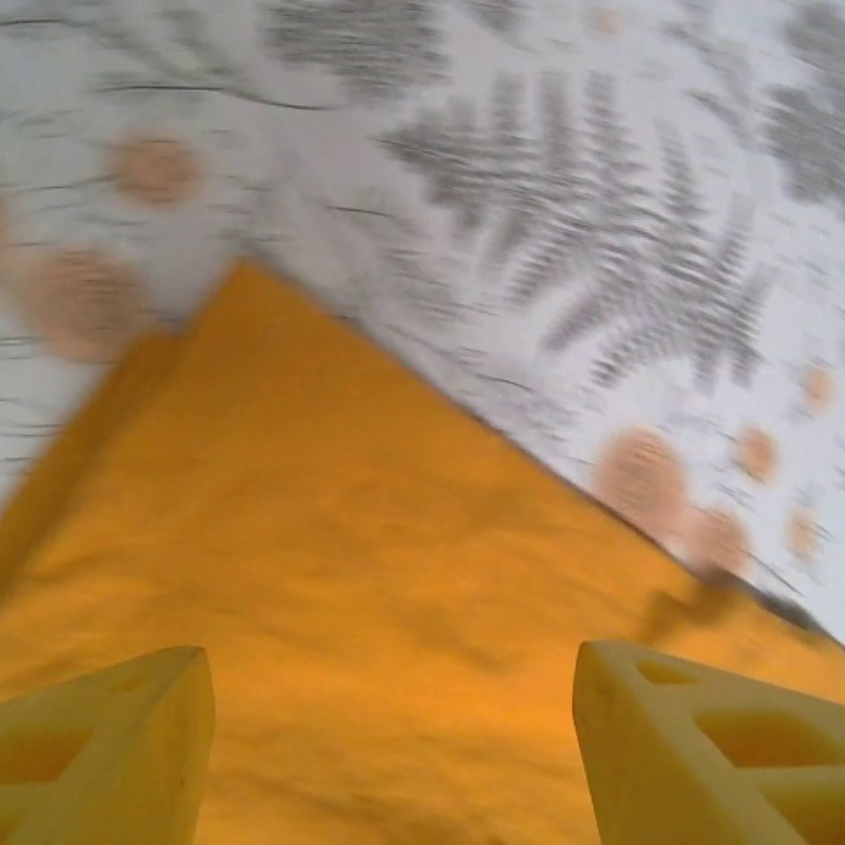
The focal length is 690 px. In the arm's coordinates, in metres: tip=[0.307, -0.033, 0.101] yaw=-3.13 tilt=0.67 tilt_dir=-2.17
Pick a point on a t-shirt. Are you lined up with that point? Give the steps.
T-shirt: pixel (340, 581)
Spot straight below the gripper: (260, 592)
Error right in the image ~ 0.020 m
Error up in the image ~ 0.001 m
Image right, in the arm's axes = (cos(yaw), sin(yaw)) = (cos(-3.13), sin(-3.13)) = (-1.000, -0.012)
Image up, in the arm's axes = (-sin(yaw), cos(yaw)) = (0.012, -1.000)
Move = error right * image right + error up * image up = 0.020 * (-1.000, -0.012) + 0.001 * (0.012, -1.000) = (-0.020, -0.001) m
Goal = tip + move = (0.307, -0.033) + (-0.020, -0.001) = (0.287, -0.034) m
Distance to move = sqrt((-0.020)**2 + (-0.001)**2) = 0.02002 m
Lined up (within 0.02 m)? 0.02002 >= 0.02, so no
